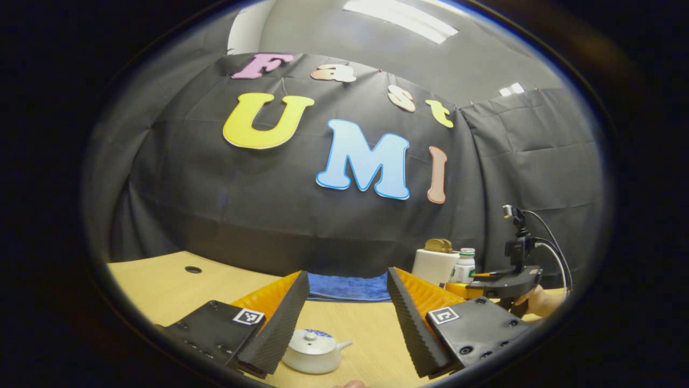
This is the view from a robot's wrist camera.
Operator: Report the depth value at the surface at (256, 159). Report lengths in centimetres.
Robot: 53.1 cm from the camera.
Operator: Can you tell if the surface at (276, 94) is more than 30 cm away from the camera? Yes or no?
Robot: Yes.
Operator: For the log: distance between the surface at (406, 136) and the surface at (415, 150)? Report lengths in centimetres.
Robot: Somewhere around 8.6 cm.
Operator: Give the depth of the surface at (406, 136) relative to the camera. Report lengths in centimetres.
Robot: That's 74.7 cm.
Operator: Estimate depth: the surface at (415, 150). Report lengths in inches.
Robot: Roughly 29.4 in from the viewpoint.
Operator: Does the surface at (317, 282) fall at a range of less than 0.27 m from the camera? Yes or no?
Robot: No.
